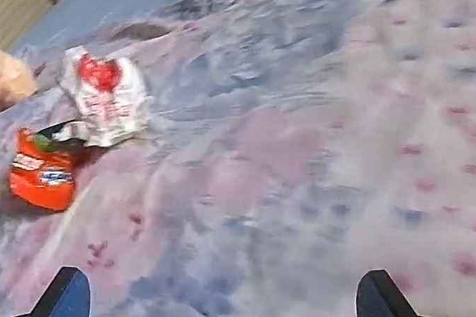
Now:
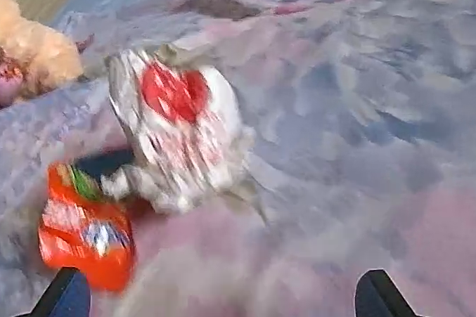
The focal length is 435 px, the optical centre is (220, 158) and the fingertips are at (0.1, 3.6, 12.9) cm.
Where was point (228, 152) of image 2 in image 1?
[136, 111]
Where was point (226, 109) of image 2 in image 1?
[134, 83]
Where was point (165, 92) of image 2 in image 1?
[94, 72]
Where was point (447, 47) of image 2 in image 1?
[281, 31]
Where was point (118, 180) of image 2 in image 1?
[64, 131]
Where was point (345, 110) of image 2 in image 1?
[211, 79]
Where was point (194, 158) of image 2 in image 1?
[112, 112]
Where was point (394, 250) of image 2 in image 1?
[229, 146]
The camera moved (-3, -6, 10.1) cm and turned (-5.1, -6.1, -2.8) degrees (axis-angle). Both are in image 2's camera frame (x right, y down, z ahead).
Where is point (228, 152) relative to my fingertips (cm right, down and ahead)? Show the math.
Match in image 1: (136, 111)
Lens distortion: small
Without the rotation = (136, 111) rotated by (5.1, 6.1, 2.8) degrees = (186, 69)
Shift in y = 69 - 152 = -83 px
Pixels from centre = 69 - 158 = -89 px
Depth = (focal length * move down - pixels from centre * move ahead) / shift = (435 * (-6) - (-89) * 10.1) / (-83) = (-2610 - (-898.9)) / (-83) = -1711.1 / (-83) = 20.6 cm
Right of the camera = (x - centre x) * depth / focal length = (228 - 220) * 20.6 / 435 = 0.4 cm
Down from the camera = (y - centre y) * depth / focal length = (152 - 158) * 20.6 / 435 = -0.3 cm
Offset = (right, down, depth) - fingertips = (0.4, -0.3, 20.6) - (0.1, 3.6, 12.9) = (0.3, -3.9, 7.7) cm
Between the fingers? no
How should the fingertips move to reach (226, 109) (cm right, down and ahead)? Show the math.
Match in image 1: (134, 83)
Lens distortion: small
Without the rotation = (134, 83) rotated by (5.1, 6.1, 2.8) degrees = (185, 41)
Shift in y = 41 - 109 = -68 px
Pixels from centre = 41 - 158 = -117 px
Depth = (focal length * move down - pixels from centre * move ahead) / shift = (435 * (-6) - (-117) * 10.1) / (-68) = (-2610 - (-1181.7)) / (-68) = -1428.3 / (-68) = 21.0 cm
Right of the camera = (x - centre x) * depth / focal length = (226 - 220) * 21.0 / 435 = 0.3 cm
Down from the camera = (y - centre y) * depth / focal length = (109 - 158) * 21.0 / 435 = -2.4 cm
Offset = (right, down, depth) - fingertips = (0.3, -2.4, 21.0) - (0.1, 3.6, 12.9) = (0.2, -6.0, 8.1) cm
Between the fingers? no
